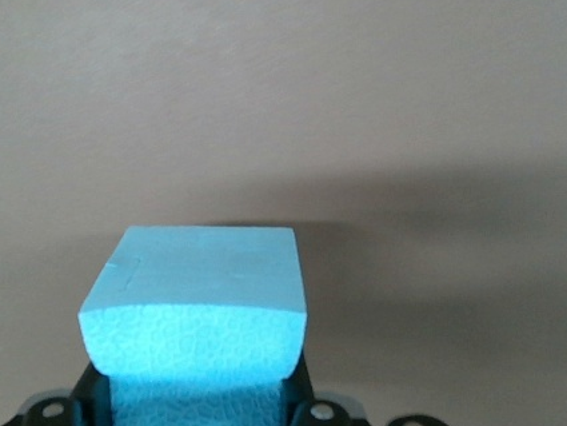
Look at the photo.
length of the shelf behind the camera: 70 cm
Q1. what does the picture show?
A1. a blue foam-like block with a textured front sits between the black jaws of a gripper, with soft shadows on the plain greyish surface behind it.

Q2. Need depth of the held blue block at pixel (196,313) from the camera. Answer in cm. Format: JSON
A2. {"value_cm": 12.9}

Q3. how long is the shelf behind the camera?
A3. 70 cm

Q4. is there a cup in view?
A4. no, there isn't

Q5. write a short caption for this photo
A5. a light blue block held in a black gripper against a plain grey surface.

